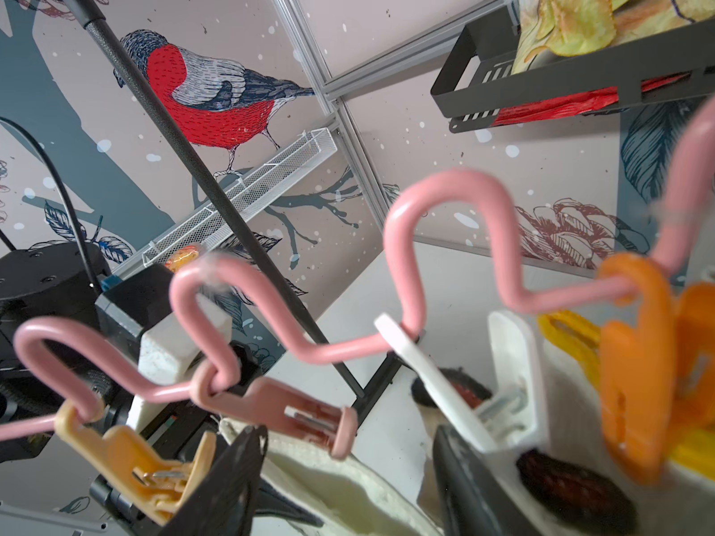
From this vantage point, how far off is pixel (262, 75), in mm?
About 660 mm.

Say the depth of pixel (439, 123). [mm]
About 624 mm.

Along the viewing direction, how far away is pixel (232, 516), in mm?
About 78 mm.

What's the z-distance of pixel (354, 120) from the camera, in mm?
About 771 mm.

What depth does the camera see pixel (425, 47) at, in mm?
About 489 mm.

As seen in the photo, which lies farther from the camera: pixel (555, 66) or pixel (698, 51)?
Pixel (555, 66).

